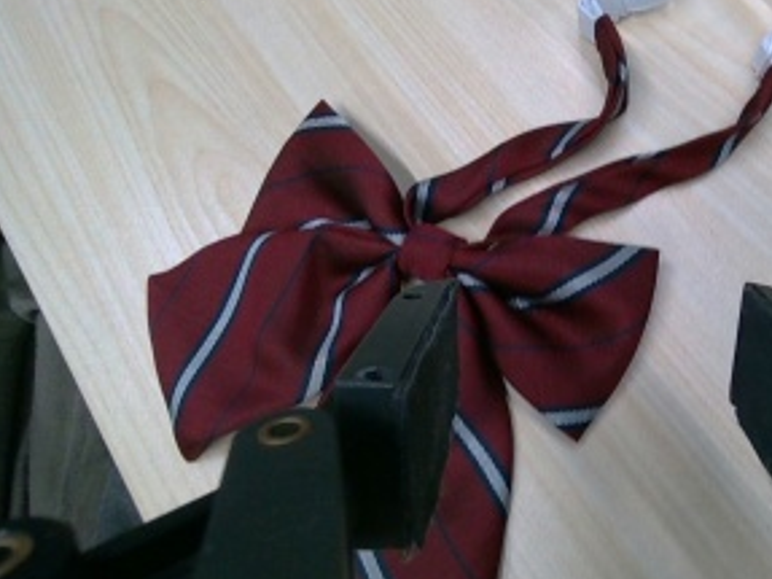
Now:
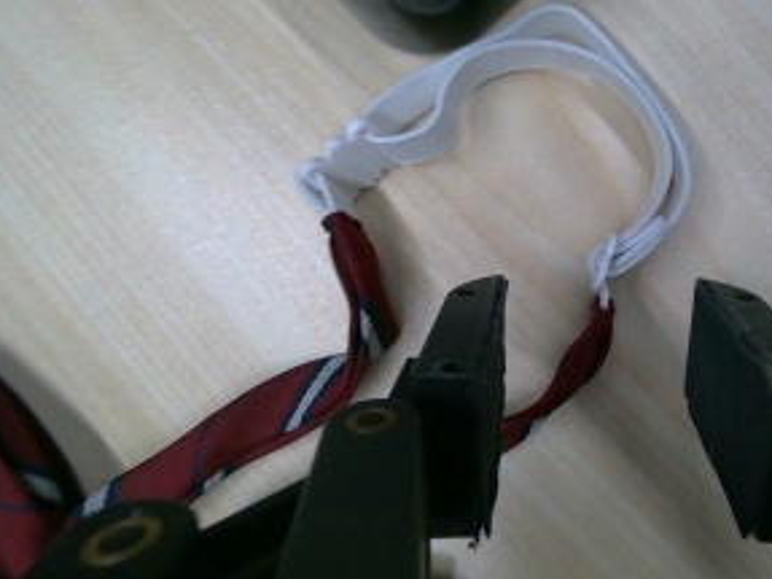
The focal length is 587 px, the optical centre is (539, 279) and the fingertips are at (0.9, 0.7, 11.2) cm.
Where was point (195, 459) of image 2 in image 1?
[485, 173]
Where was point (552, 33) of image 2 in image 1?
out of view
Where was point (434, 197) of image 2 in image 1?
[650, 34]
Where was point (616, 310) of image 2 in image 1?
out of view
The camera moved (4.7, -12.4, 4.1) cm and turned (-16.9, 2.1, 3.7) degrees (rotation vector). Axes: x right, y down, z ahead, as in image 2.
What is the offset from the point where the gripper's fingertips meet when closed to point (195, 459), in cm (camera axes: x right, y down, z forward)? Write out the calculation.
Match in image 1: (485, 173)
Lens distortion: small
With the camera's turn undone = (485, 173) rotated by (16.9, -2.1, -3.7) degrees = (443, -18)
Shift in y = -18 − 459 = -477 px
Pixels from centre = -18 − 279 = -297 px
Depth = (focal length × move down − pixels from centre × move ahead) ÷ shift = (587 × (-12.4) − (-297) × 4.1) ÷ (-477) = (-7278.8 − (-1217.7)) ÷ (-477) = -6061.1 ÷ (-477) = 12.7 cm
Right of the camera = (x − centre x) × depth ÷ focal length = (195 − 539) × 12.7 ÷ 587 = -7.4 cm
Down from the camera = (y − centre y) × depth ÷ focal length = (459 − 279) × 12.7 ÷ 587 = 3.9 cm
From the fingertips = (right, down, depth) − fingertips = (-7.4, 3.9, 12.7) − (0.9, 0.7, 11.2) = (-8.3, 3.2, 1.5) cm
Between the fingers? no
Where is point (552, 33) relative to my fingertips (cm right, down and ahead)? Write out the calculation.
Match in image 1: out of view, so can't triangulate
Depth by eye ≈ 12.6 cm
Right of the camera = (x − centre x) × depth ÷ focal length = (552 − 539) × 12.6 ÷ 587 = 0.3 cm
Down from the camera = (y − centre y) × depth ÷ focal length = (33 − 279) × 12.6 ÷ 587 = -5.3 cm
From the fingertips = (right, down, depth) − fingertips = (0.3, -5.3, 12.6) − (0.9, 0.7, 11.2) = (-0.6, -6.0, 1.4) cm
Between the fingers? no
